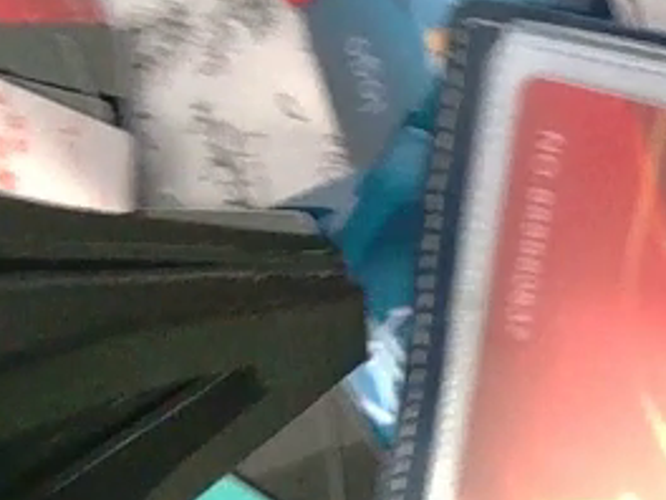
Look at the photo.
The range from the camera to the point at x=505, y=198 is 5.3 inches.
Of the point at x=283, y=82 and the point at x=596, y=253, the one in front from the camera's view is the point at x=596, y=253.
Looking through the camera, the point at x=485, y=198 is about 5.5 inches away.
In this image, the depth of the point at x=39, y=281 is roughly 5.0 inches.
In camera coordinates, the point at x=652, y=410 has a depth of 4.9 inches.
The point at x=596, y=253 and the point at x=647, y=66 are 0.9 inches apart.
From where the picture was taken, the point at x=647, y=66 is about 4.8 inches away.
